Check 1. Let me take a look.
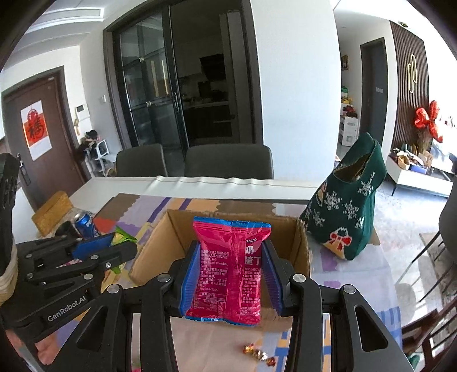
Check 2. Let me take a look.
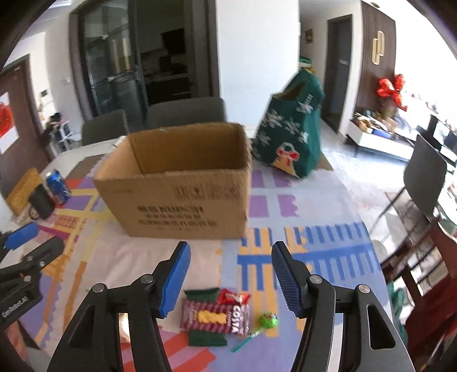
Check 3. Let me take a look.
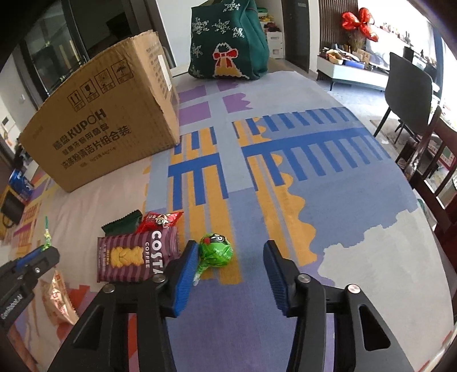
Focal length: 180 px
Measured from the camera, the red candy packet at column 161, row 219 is 0.14 m away.
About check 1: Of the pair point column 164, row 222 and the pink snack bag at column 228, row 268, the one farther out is point column 164, row 222.
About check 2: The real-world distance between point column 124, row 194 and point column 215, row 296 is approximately 0.19 m.
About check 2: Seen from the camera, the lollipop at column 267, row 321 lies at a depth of 0.18 m.
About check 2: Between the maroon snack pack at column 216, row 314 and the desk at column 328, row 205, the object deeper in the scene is the desk.
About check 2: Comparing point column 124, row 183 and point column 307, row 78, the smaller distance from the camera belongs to point column 124, row 183.
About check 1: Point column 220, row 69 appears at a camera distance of 2.70 m.
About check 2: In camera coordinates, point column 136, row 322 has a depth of 0.05 m.
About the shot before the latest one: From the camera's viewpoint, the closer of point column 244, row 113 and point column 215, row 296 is point column 215, row 296.
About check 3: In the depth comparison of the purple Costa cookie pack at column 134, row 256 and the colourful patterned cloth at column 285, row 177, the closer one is the purple Costa cookie pack.
